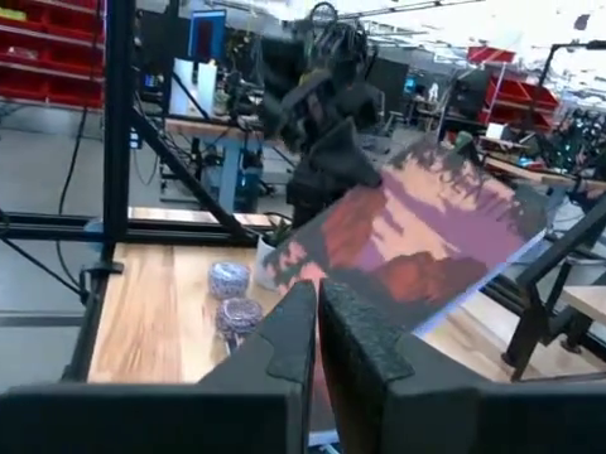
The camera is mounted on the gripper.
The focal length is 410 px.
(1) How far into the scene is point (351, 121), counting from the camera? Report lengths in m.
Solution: 0.439 m
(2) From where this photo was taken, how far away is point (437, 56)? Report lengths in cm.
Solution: 431.8 cm
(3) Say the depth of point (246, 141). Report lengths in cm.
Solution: 224.0 cm
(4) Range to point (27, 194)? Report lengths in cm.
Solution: 274.7 cm
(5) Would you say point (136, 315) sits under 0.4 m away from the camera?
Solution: no
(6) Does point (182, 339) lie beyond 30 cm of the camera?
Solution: yes
